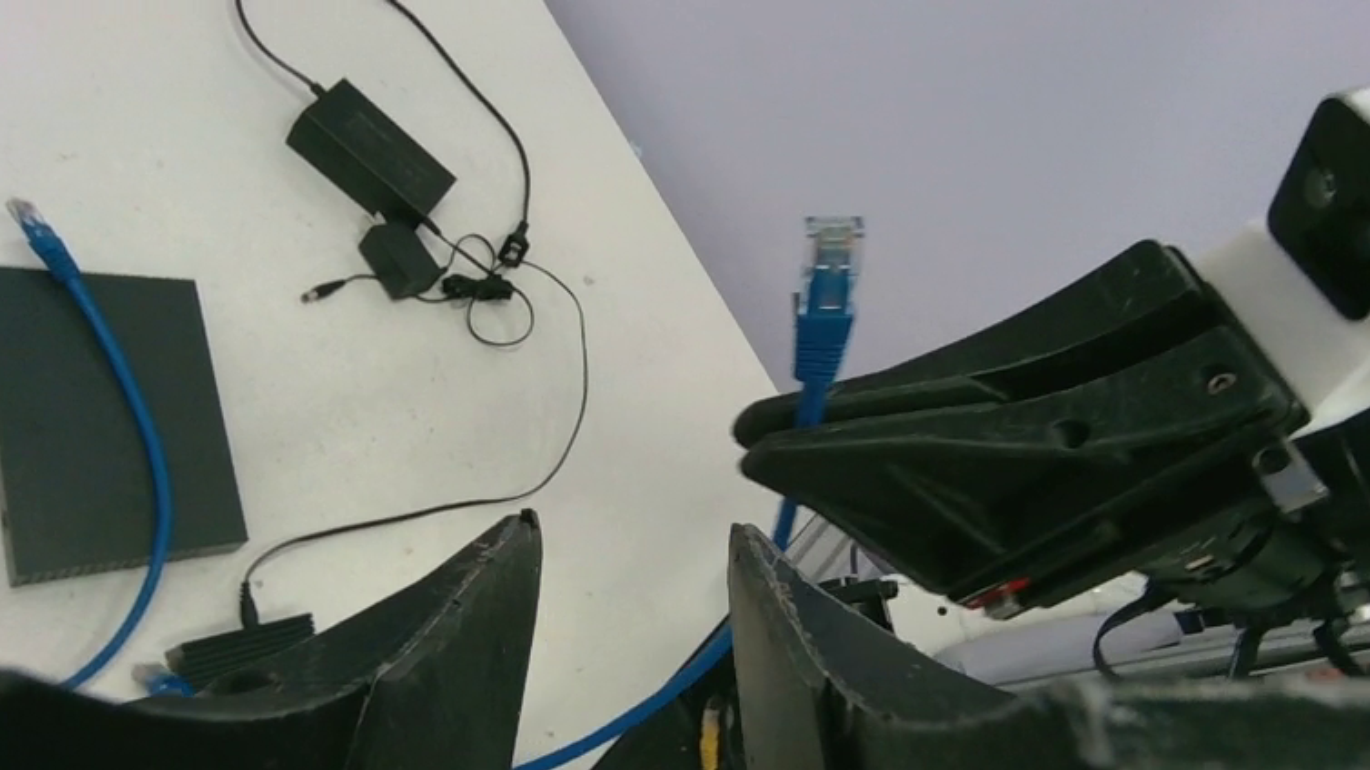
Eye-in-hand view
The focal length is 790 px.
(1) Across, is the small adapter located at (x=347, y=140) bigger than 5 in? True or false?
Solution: false
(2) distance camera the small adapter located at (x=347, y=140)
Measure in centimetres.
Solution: 55.0 cm
